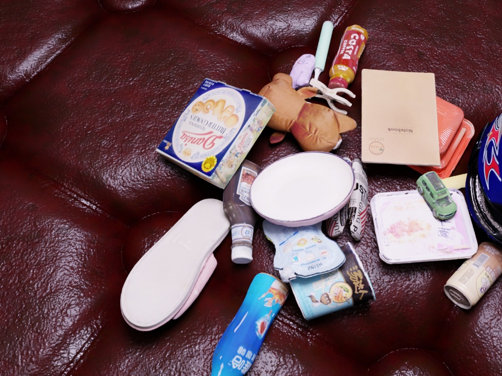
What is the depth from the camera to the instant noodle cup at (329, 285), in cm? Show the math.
Edges: (296, 302), (365, 270)
Actual size across the view ≈ 12.6 cm
Size in the image = √((365 − 296)² + (302 − 270)²) = 76 px
Focal length ≈ 480 px
Distance = focal length × actual size / size in the image = 480 × 12.6 / 76 = 79.6 cm
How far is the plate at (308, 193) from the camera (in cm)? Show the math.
Edges: (250, 188), (353, 187)
Actual size across the view ≈ 18.5 cm
Size in the image = √((353 − 250)² + (188 − 187)²) = 103 px
Distance = focal length × actual size / size in the image = 480 × 18.5 / 103 = 86.2 cm
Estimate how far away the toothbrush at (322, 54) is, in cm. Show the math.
Edges: (329, 20), (315, 79)
Actual size across the view ≈ 13.7 cm
Size in the image = √((329 − 315)² + (79 − 20)²) = 61 px
Distance = focal length × actual size / size in the image = 480 × 13.7 / 61 = 107.8 cm
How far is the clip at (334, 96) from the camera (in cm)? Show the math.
Edges: (309, 81), (354, 97)
Actual size across the view ≈ 10.0 cm
Size in the image = √((354 − 309)² + (97 − 81)²) = 48 px
Distance = focal length × actual size / size in the image = 480 × 10.0 / 48 = 100.0 cm
